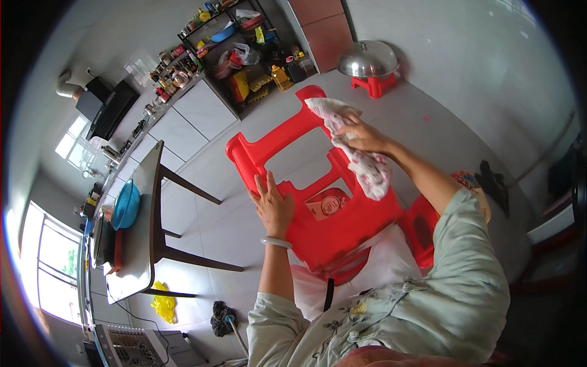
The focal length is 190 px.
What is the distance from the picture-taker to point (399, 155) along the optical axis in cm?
34.6

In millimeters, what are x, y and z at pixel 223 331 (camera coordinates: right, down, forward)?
(-581, 1117, 1062)

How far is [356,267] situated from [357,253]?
400 millimetres

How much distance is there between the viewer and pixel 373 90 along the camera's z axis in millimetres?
1475

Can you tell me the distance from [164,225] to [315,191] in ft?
6.531

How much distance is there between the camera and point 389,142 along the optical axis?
357 millimetres

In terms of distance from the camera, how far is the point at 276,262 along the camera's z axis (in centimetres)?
36.7

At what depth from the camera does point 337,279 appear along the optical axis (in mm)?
883

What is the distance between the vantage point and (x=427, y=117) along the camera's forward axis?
4.352 feet

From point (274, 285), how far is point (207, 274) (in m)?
1.386

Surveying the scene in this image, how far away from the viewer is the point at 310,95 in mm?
505

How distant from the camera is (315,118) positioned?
46.8cm

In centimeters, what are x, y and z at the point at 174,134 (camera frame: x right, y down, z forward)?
(-198.4, -82.9, 245.2)

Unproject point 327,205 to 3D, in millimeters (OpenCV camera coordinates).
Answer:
(112, 70, 730)

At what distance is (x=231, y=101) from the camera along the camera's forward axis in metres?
1.966

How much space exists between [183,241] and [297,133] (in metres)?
1.734

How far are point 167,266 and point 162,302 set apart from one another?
444 millimetres
